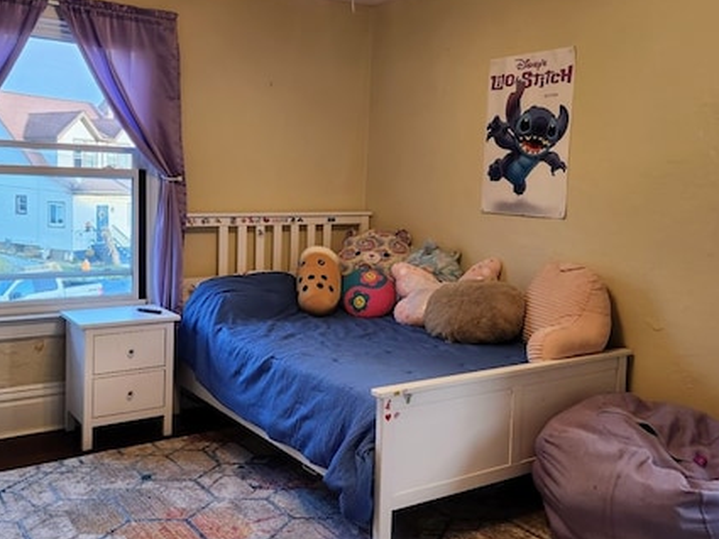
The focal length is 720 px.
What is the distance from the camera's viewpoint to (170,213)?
3.68 metres

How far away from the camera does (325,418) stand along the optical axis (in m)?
2.64

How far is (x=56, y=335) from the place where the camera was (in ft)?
11.6

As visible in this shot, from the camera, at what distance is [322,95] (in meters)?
4.27

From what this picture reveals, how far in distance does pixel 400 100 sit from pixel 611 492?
2.58m

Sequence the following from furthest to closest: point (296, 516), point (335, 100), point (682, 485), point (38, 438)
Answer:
1. point (335, 100)
2. point (38, 438)
3. point (296, 516)
4. point (682, 485)

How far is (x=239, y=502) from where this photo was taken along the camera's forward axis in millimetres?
2864

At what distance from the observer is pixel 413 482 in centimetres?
253

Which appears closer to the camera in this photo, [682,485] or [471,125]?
[682,485]

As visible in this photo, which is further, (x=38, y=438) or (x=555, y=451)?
(x=38, y=438)

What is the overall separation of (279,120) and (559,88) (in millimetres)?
1584

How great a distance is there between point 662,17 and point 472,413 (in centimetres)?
176

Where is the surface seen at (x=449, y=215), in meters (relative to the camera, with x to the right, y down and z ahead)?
(0.49, -0.30, 3.99)

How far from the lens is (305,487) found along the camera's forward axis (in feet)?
9.95

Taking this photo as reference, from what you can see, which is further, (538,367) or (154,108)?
(154,108)

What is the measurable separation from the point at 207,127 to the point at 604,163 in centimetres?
203

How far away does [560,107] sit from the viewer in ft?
11.0

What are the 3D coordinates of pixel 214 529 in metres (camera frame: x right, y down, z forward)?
(-0.53, 0.93, 2.64)

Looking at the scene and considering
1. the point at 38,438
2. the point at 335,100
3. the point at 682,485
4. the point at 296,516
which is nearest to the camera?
the point at 682,485

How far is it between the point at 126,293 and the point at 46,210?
605 millimetres

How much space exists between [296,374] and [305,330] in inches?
21.7

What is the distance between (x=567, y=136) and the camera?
333 centimetres

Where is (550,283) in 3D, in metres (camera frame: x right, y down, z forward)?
(0.84, 0.06, 3.24)
